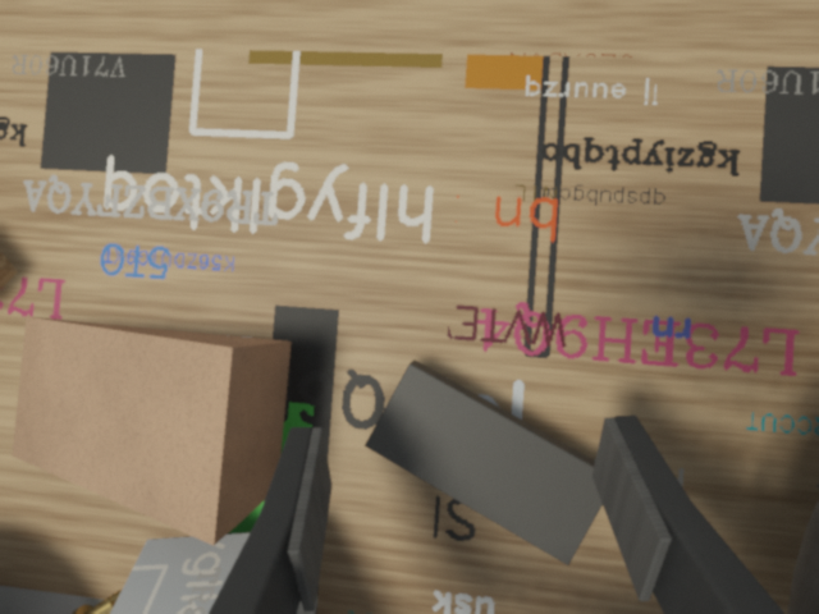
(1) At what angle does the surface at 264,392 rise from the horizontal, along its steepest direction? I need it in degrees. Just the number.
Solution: 90
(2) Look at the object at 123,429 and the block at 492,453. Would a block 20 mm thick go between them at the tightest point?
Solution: Yes
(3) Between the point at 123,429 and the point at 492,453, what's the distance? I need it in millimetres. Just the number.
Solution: 108
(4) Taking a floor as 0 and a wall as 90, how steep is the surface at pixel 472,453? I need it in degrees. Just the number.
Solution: 0
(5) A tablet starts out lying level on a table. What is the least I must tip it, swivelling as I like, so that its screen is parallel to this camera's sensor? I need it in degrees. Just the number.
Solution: 6
